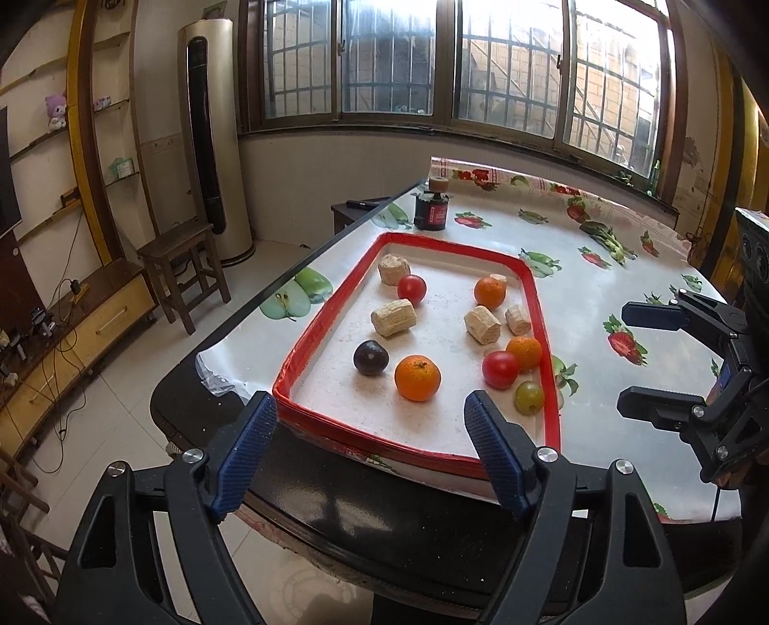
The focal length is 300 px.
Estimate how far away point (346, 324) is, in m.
0.291
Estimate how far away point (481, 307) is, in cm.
27.8
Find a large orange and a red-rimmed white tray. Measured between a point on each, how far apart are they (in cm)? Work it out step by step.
Large orange: pixel (417, 376), depth ≈ 20.8 cm
Red-rimmed white tray: pixel (324, 398), depth ≈ 22.1 cm
Difference in the image plane ≈ 7.2 cm
Depth difference = 22.1 - 20.8 = 1.3 cm
Distance = √(difference in the image plane² + depth difference²) = √(7.2² + 1.3²) = 7.3 cm
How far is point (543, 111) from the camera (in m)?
1.109
